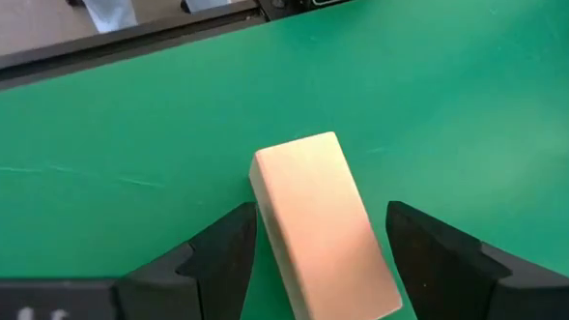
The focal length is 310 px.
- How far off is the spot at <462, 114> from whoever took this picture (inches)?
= 6.9
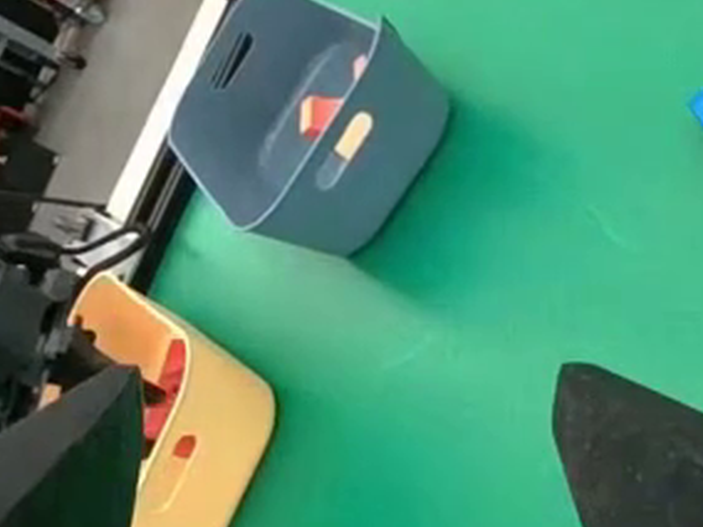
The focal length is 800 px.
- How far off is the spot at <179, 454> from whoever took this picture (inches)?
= 17.1
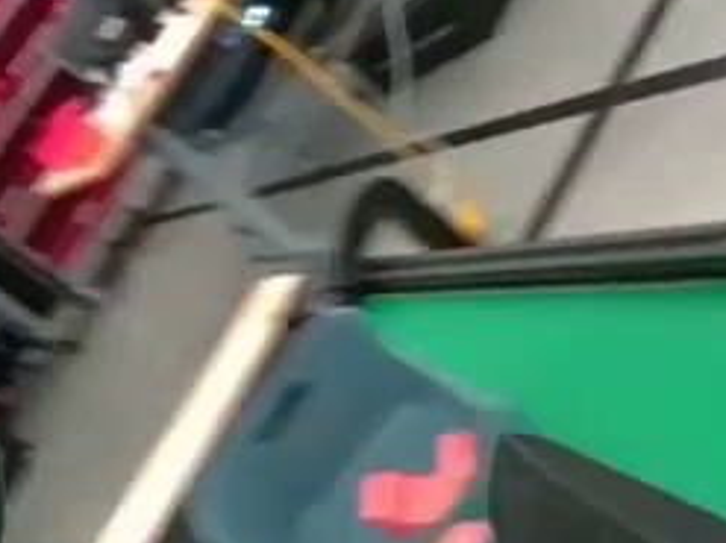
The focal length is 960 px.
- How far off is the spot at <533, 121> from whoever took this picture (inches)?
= 96.7
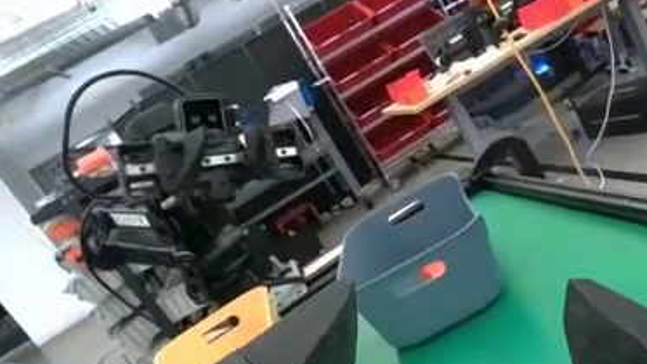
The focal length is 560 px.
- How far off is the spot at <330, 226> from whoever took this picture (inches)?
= 156.4
